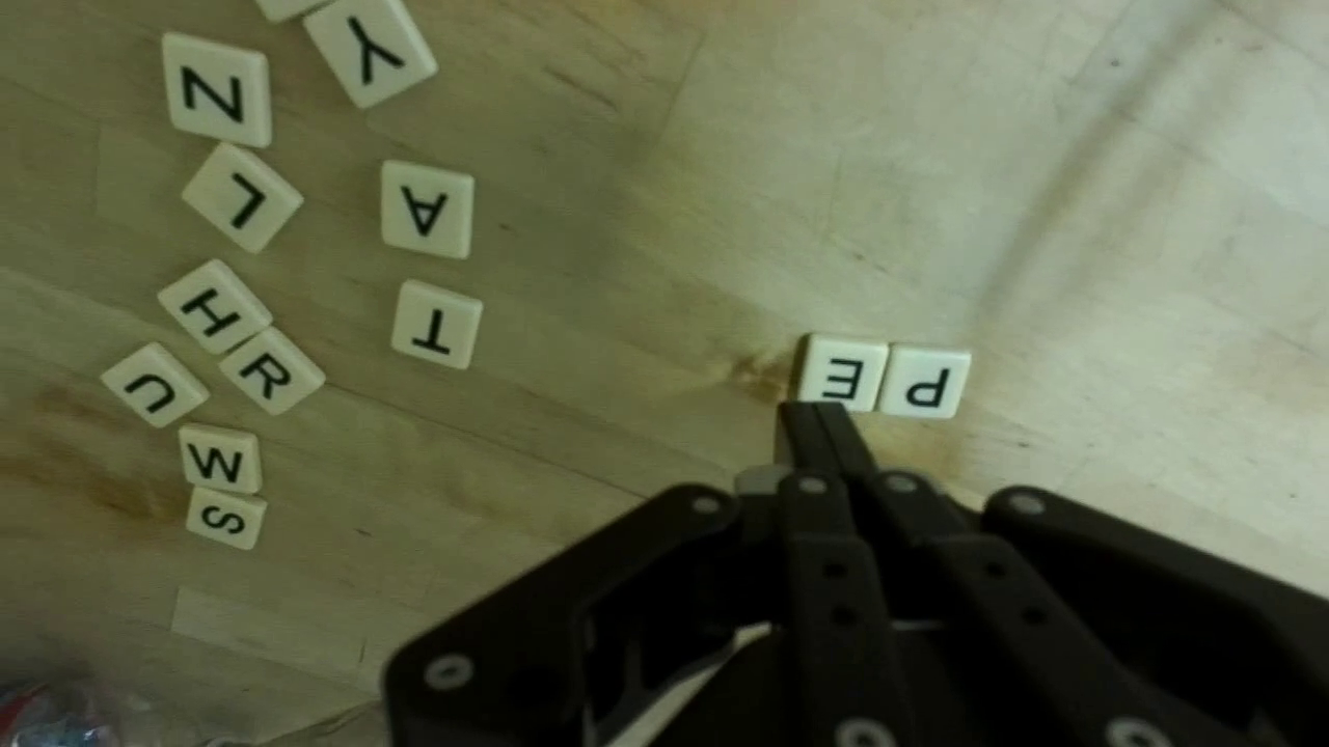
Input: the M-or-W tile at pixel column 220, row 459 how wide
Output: 0.020 meters
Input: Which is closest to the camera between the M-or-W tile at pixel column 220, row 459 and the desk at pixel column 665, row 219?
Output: the desk
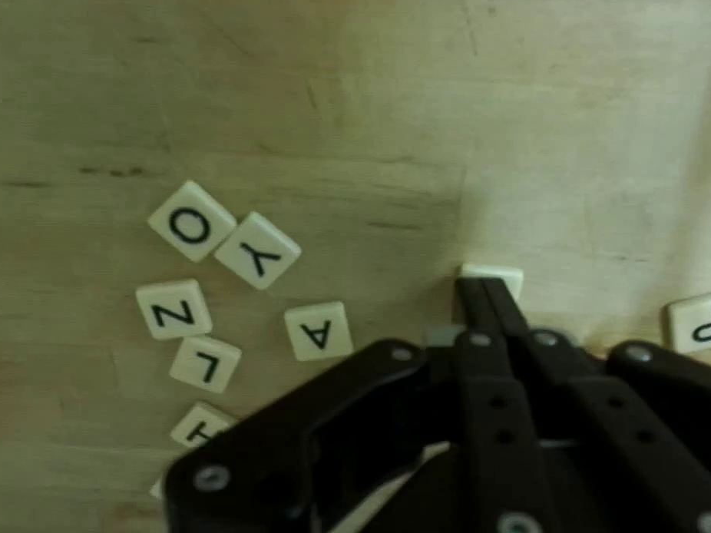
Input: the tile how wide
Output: 0.020 meters
